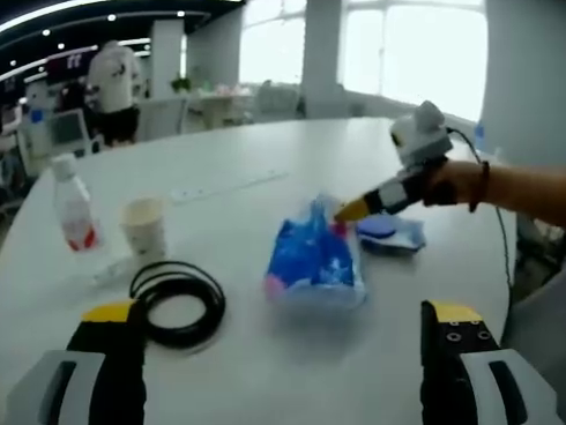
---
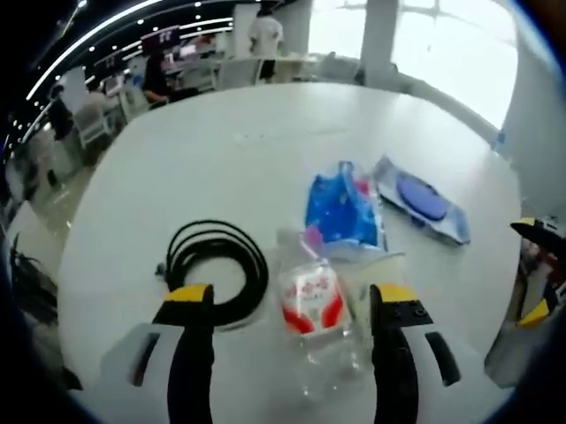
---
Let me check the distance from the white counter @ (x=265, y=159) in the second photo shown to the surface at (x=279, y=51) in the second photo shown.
The distance separating the white counter @ (x=265, y=159) in the second photo shown and the surface at (x=279, y=51) in the second photo shown is roughly 3.44 m.
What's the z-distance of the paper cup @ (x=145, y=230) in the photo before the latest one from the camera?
The paper cup @ (x=145, y=230) in the photo before the latest one sits 0.27 m from the camera.
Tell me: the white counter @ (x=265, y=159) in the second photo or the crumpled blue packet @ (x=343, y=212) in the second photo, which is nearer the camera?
Between the white counter @ (x=265, y=159) in the second photo and the crumpled blue packet @ (x=343, y=212) in the second photo, the lens is nearest to the crumpled blue packet.
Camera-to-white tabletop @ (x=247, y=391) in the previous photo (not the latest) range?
The distance from the camera to the white tabletop @ (x=247, y=391) in the previous photo (not the latest) is 0.18 m.
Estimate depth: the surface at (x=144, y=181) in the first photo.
The z-distance from the camera to the surface at (x=144, y=181) in the first photo is 0.54 m.
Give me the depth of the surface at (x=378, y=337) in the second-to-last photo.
Along the camera's viewing axis, the surface at (x=378, y=337) in the second-to-last photo is 0.23 m out.
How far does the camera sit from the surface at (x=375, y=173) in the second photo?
Relative to the camera, the surface at (x=375, y=173) in the second photo sits at a depth of 0.29 m.
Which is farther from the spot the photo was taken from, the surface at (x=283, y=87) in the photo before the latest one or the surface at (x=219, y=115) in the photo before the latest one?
For the surface at (x=283, y=87) in the photo before the latest one versus the surface at (x=219, y=115) in the photo before the latest one, the deeper object is the surface at (x=219, y=115) in the photo before the latest one.
